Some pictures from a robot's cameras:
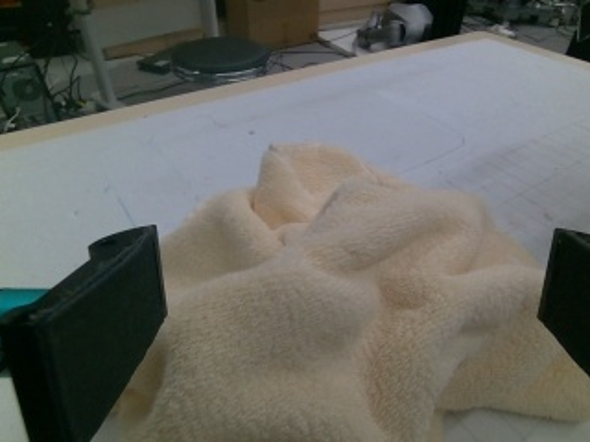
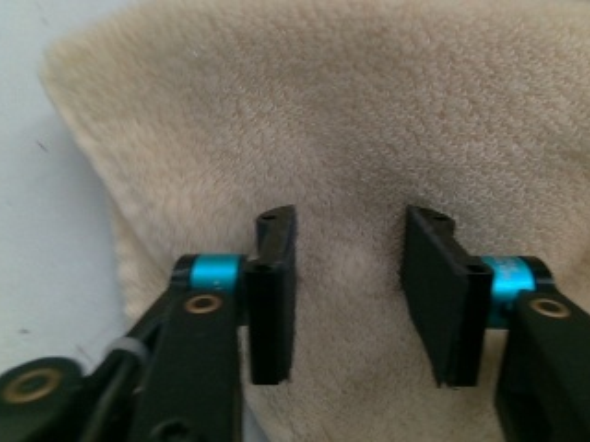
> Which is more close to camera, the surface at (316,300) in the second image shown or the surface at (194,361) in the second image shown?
Between the surface at (316,300) in the second image shown and the surface at (194,361) in the second image shown, the one more in the foreground is the surface at (194,361) in the second image shown.
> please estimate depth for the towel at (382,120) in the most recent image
The range from the camera to the towel at (382,120) in the most recent image is 11.0 cm.
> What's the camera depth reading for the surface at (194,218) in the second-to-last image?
Along the camera's viewing axis, the surface at (194,218) in the second-to-last image is 25.4 cm out.
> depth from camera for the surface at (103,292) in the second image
The surface at (103,292) in the second image is at a depth of 11.7 cm.
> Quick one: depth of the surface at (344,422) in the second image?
Measured from the camera, the surface at (344,422) in the second image is 8.7 cm away.
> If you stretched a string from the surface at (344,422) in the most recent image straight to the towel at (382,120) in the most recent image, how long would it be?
The towel at (382,120) in the most recent image lies at a distance from the surface at (344,422) in the most recent image of about 7.7 cm.
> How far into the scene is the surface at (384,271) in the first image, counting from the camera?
From the look of it, the surface at (384,271) in the first image is 15.8 cm from the camera.
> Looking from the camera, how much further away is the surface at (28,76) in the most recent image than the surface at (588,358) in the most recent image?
The distance from the camera to the surface at (28,76) in the most recent image minus the distance to the surface at (588,358) in the most recent image comes out to 10.4 cm.
